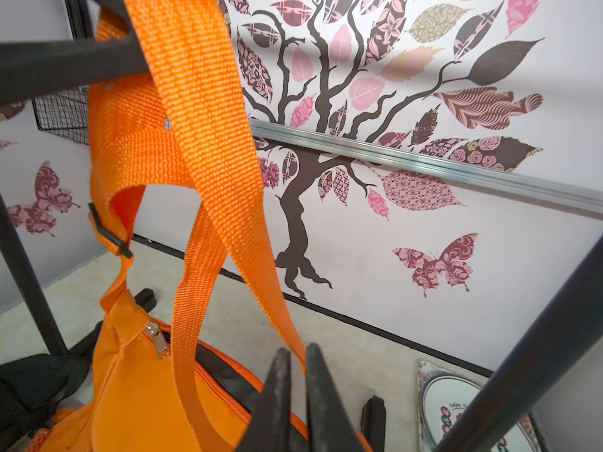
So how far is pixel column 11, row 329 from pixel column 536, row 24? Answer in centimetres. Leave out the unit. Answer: 110.0
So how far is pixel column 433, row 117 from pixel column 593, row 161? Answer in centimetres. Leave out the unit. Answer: 27.0
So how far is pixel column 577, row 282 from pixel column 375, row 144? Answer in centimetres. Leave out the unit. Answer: 41.9
